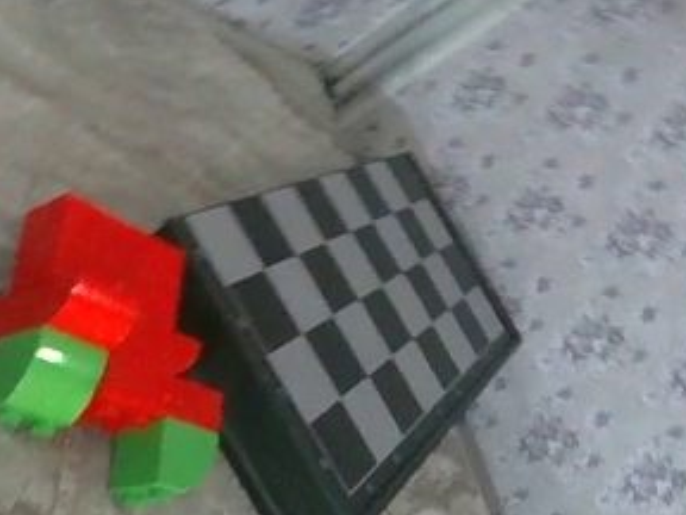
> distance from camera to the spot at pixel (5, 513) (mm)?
About 343 mm.
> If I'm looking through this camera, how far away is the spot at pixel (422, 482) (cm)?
About 60.9 cm.
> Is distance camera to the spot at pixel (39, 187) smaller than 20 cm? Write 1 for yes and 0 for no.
0
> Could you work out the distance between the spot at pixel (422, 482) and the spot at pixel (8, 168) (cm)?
About 33.0 cm.
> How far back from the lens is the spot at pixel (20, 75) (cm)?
About 48.0 cm.
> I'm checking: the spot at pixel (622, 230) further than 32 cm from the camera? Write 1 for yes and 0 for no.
1
